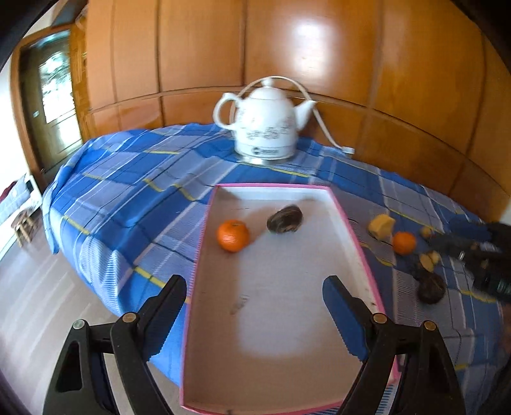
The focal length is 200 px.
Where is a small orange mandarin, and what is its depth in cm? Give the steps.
Pixel: (232, 235)
Edge pixels: (224, 221), (241, 250)
Apparent size = sqrt((241 - 224)**2 + (250 - 221)**2) = 34 px
Physical size ~ 4.0 cm
Distance = focal length * physical size / apparent size = 200 * 4.0 / 34 = 23.5 cm
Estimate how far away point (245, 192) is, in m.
0.315
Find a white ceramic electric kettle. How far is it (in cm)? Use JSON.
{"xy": [265, 128], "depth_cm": 37.4}
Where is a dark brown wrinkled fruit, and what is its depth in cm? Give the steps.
Pixel: (285, 219)
Edge pixels: (269, 231), (301, 212)
Apparent size = sqrt((301 - 269)**2 + (231 - 212)**2) = 37 px
Physical size ~ 5.0 cm
Distance = focal length * physical size / apparent size = 200 * 5.0 / 37 = 27.0 cm
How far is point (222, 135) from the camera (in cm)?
55.6
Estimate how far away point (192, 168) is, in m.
0.392
